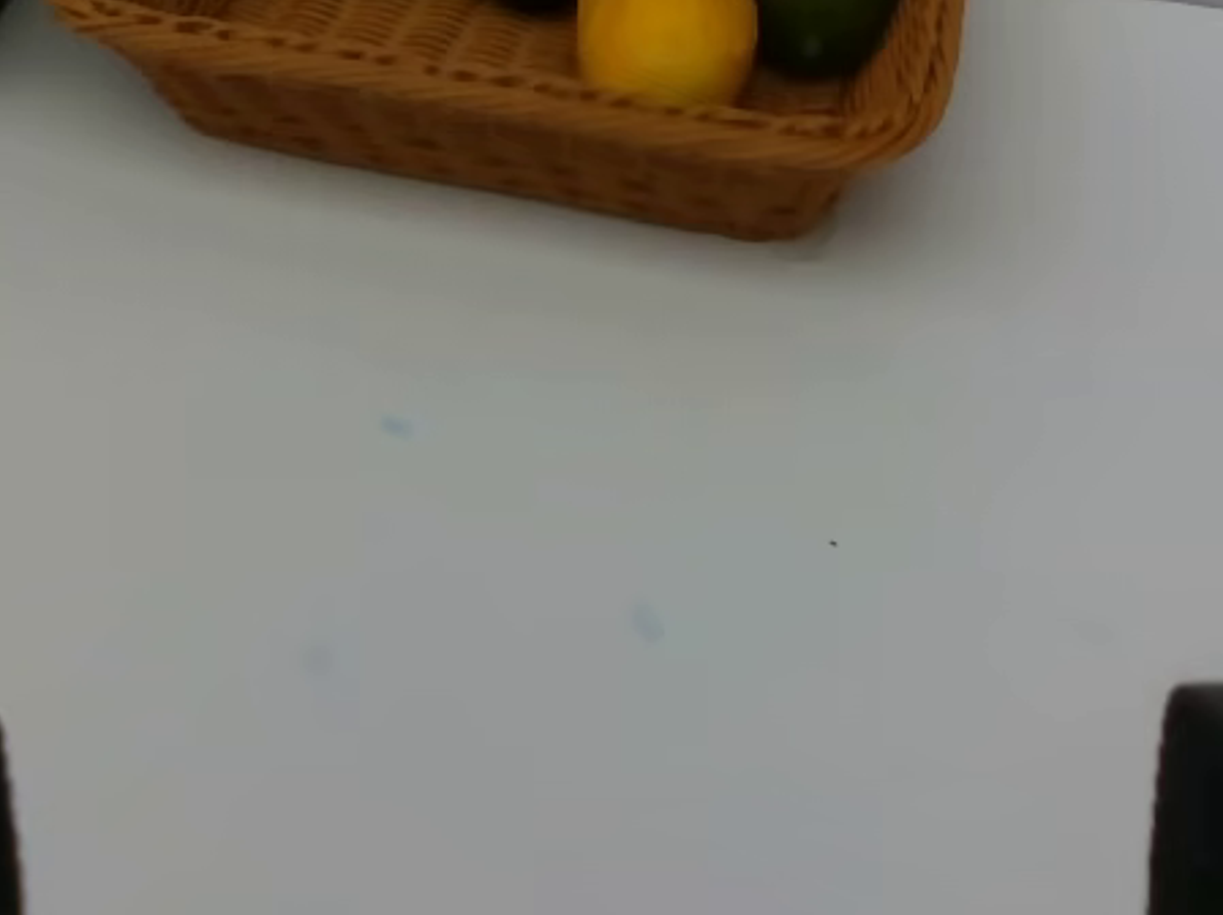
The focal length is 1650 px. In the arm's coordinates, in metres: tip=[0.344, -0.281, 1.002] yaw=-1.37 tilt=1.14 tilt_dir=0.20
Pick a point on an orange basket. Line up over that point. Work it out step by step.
Orange basket: at (483, 123)
Spot straight below the gripper: below the picture
Offset right in the picture ≈ -0.005 m
Offset up in the picture ≈ 0.364 m
Picture right, in the arm's axes = (cos(yaw), sin(yaw)) = (cos(-1.37), sin(-1.37)) = (0.199, -0.980)
Picture up, in the arm's axes = (-sin(yaw), cos(yaw)) = (0.980, 0.199)
Move = offset right × picture right + offset up × picture up = -0.005 × (0.199, -0.980) + 0.364 × (0.980, 0.199) = (0.356, 0.077) m
New position = tip + move = (0.344, -0.281) + (0.356, 0.077) = (0.700, -0.204) m
Length of the move = √(0.356² + 0.077²) = 0.364 m
Lined up before moving (within 0.02 m)? 0.364 ≥ 0.02, so no
